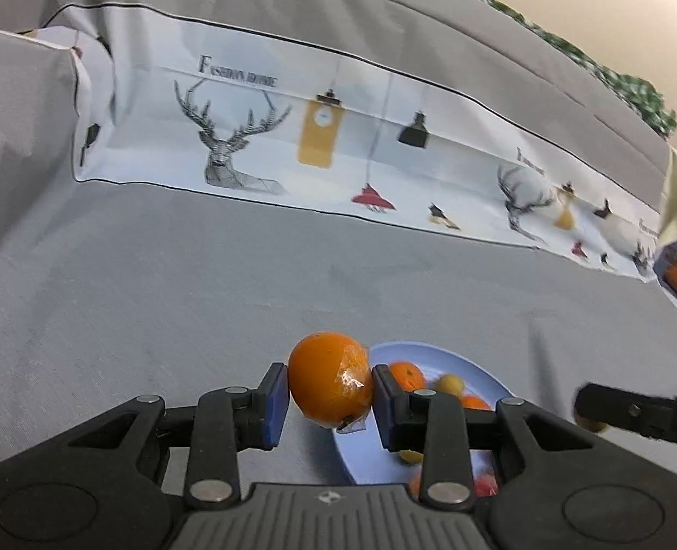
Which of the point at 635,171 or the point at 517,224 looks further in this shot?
the point at 635,171

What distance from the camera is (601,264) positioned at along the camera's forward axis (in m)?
0.94

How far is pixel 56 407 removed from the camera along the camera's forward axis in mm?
206

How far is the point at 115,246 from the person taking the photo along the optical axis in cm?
35.7

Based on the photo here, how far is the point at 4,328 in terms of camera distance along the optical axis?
0.742ft

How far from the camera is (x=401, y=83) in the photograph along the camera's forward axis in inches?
25.14

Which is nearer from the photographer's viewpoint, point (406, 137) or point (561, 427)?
point (561, 427)

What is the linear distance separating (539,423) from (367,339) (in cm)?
31.2

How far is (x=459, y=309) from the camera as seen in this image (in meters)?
0.49

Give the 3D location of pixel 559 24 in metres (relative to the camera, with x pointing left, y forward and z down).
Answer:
(-0.575, 0.785, -0.651)

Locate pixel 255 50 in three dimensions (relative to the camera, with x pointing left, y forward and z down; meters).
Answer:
(0.128, 0.555, -0.351)

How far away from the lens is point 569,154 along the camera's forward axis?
31.69 inches

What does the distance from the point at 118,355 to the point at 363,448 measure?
0.19 metres

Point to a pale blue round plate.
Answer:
(459,364)

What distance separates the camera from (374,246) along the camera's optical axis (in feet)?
1.80

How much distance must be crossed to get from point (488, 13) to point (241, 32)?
18.94 inches

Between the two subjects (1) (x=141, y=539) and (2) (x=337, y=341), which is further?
(2) (x=337, y=341)

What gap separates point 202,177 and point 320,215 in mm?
179
